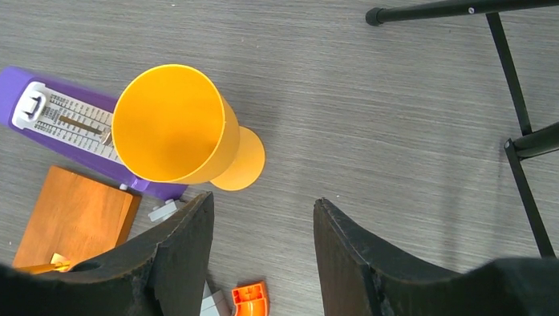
the point at column 109, row 92 farther than the point at column 506, row 143 by: 0.100 m
the point at column 107, row 127 camera range: 0.273 m
measured depth of the point at column 236, row 172: 0.374 m
the point at column 267, row 103 observed depth: 0.403 m
